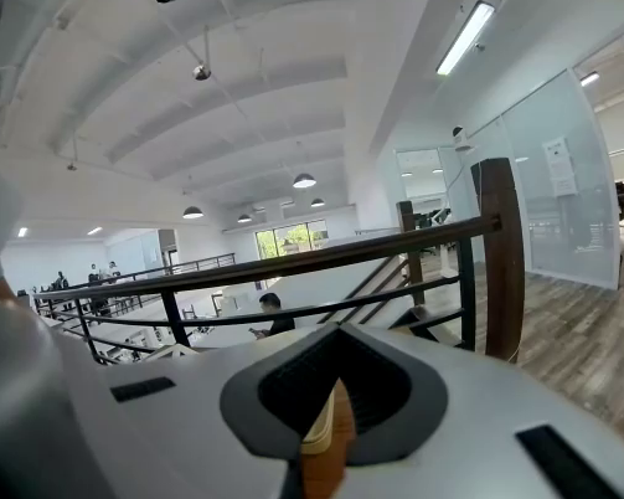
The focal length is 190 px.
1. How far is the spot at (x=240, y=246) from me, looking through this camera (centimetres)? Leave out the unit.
614.9
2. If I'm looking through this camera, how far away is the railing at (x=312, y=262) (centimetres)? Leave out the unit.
71.5
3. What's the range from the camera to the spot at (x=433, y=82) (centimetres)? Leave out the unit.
203.8
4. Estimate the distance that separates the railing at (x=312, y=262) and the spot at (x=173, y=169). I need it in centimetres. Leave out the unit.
620.3
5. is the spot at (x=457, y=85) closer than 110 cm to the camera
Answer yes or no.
no
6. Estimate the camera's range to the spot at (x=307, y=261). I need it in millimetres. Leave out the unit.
719
